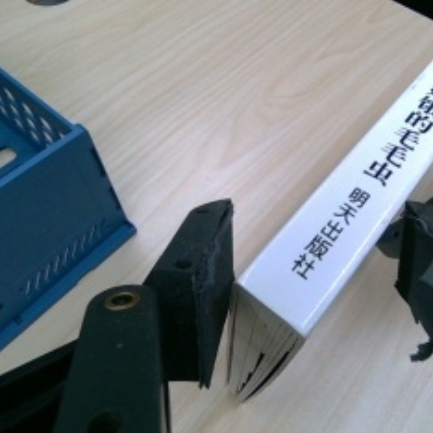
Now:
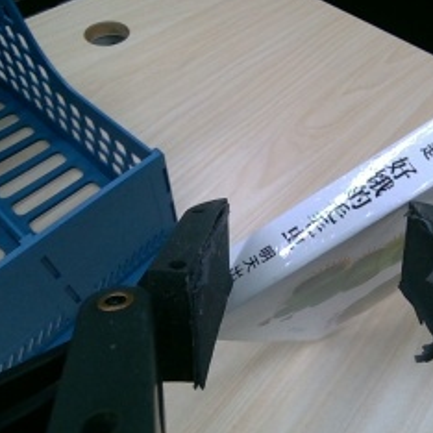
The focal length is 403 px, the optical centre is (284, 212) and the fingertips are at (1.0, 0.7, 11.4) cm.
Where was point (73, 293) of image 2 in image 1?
out of view
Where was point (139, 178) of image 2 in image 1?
[59, 160]
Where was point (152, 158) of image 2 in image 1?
[73, 135]
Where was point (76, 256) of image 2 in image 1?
out of view
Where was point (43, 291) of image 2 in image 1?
out of view
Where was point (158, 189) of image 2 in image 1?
[88, 172]
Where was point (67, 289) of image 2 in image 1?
out of view
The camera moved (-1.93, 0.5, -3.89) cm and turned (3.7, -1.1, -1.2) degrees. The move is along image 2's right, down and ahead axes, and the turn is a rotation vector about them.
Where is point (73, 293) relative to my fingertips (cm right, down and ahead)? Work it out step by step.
Match in image 1: out of view, so can't triangulate
Depth ≈ 24.3 cm
Right of the camera = (x − centre x) × depth / focal length = (73 − 284) × 24.3 / 403 = -12.7 cm
Down from the camera = (y − centre y) × depth / focal length = (293 − 212) × 24.3 / 403 = 4.9 cm
From the fingertips = (right, down, depth) − fingertips = (-12.7, 4.9, 24.3) − (1.0, 0.7, 11.4) = (-13.7, 4.2, 12.9) cm
Would closing now pinch that exact spot? no
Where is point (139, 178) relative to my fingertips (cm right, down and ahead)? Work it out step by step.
Match in image 1: (59, 160)
Lens distortion: small
Without the rotation = (59, 160) rotated by (-3.7, 1.1, 1.2) degrees = (71, 182)
Parallax in x = 71 − 139 = -68 px
Pixels from centre = 71 − 284 = -213 px
Depth = (focal length × move right − pixels from centre × move ahead) / parallax = (403 × (-1.93) − (-213) × (-3.89)) / (-68) = (-777.79 − 828.57) / (-68) = -1606.36 / (-68) = 23.6 cm
Right of the camera = (x − centre x) × depth / focal length = (139 − 284) × 23.6 / 403 = -8.5 cm
Down from the camera = (y − centre y) × depth / focal length = (178 − 212) × 23.6 / 403 = -2.0 cm
From the fingertips = (right, down, depth) − fingertips = (-8.5, -2.0, 23.6) − (1.0, 0.7, 11.4) = (-9.5, -2.7, 12.2) cm
Would closing now pinch that exact spot? no
